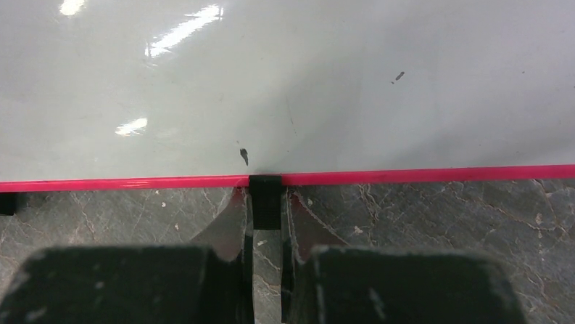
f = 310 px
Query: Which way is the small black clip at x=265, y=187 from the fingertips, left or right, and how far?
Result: left by 0.2 cm
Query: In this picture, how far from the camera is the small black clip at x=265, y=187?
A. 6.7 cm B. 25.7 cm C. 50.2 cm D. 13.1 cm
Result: D
